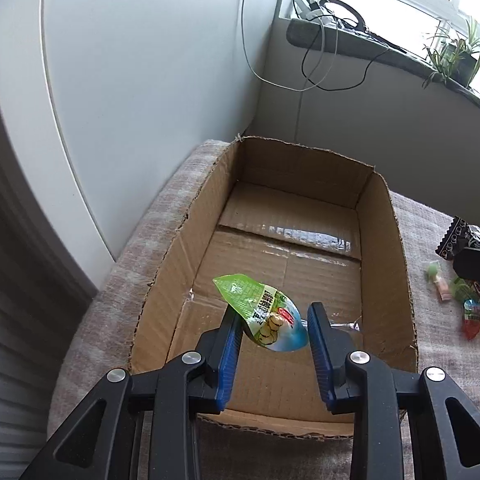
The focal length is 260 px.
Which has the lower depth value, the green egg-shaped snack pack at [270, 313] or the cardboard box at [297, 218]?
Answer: Going with the green egg-shaped snack pack.
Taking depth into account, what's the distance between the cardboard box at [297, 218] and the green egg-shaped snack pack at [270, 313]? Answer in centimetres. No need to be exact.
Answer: I get 18 centimetres.
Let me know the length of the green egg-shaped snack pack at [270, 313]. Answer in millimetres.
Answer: About 42 millimetres, I think.
